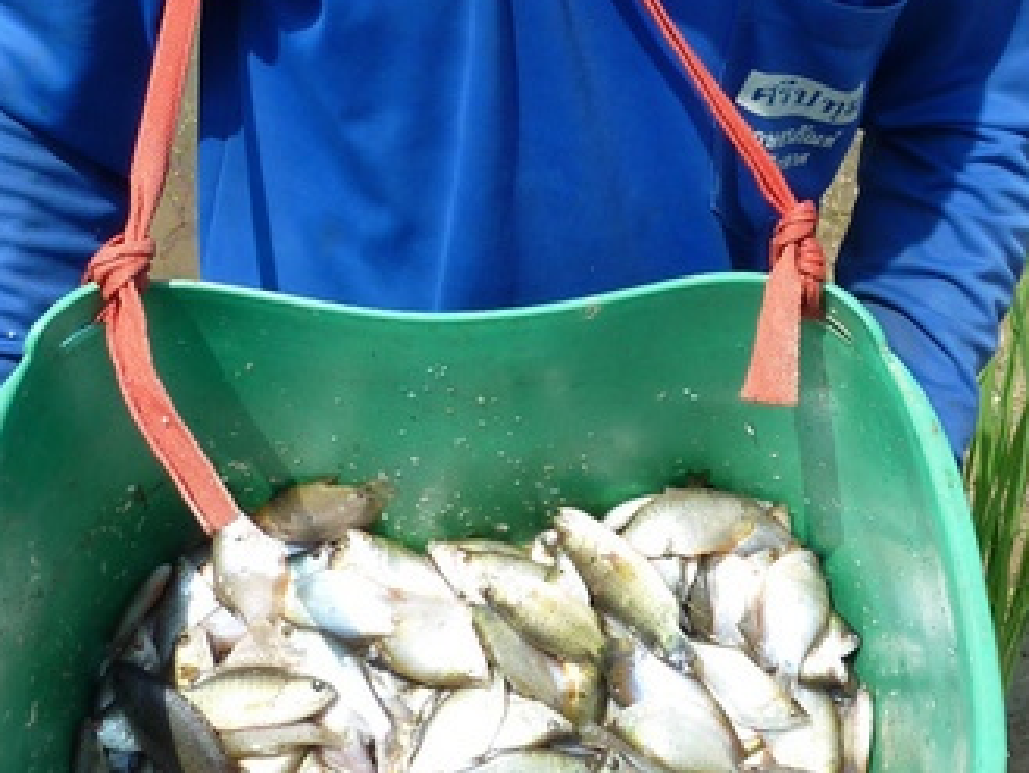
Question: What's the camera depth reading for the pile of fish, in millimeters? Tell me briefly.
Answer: Relative to the camera, the pile of fish sits at a depth of 846 millimeters.

